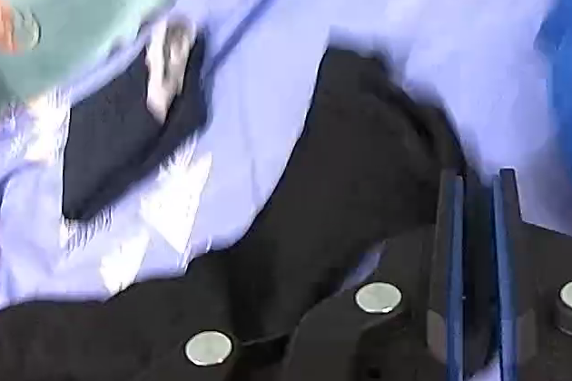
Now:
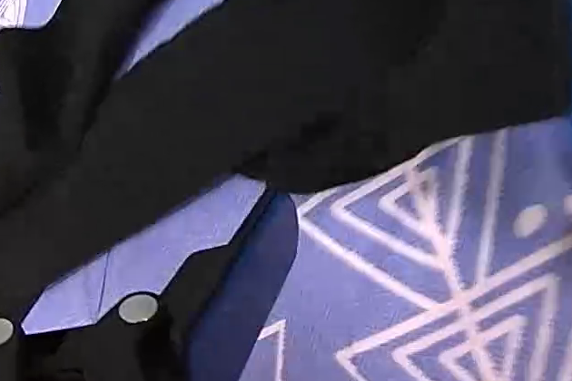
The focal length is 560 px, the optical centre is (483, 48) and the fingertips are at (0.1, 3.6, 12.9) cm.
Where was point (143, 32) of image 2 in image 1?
[348, 272]
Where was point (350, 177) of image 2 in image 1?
out of view
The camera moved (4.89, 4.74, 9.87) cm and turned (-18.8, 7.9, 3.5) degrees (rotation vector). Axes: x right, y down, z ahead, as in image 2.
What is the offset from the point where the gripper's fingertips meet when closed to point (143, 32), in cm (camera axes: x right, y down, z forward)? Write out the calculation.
Match in image 1: (348, 272)
Lens distortion: too large to triangulate
Depth by eye: about 25.1 cm
Right of the camera: about -17.6 cm
Down from the camera: about -0.8 cm
Offset = (right, down, depth) - fingertips = (-17.6, -0.8, 25.1) - (0.1, 3.6, 12.9) = (-17.7, -4.4, 12.2) cm
Is that point where the fingertips would close? no
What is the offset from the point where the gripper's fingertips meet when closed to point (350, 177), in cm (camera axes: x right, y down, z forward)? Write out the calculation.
Match in image 1: out of view, so can't triangulate
Depth by eye: about 17.7 cm
Right of the camera: about -4.4 cm
Down from the camera: about 4.3 cm
Offset = (right, down, depth) - fingertips = (-4.4, 4.3, 17.7) - (0.1, 3.6, 12.9) = (-4.5, 0.7, 4.8) cm
Is that point where the fingertips would close? no
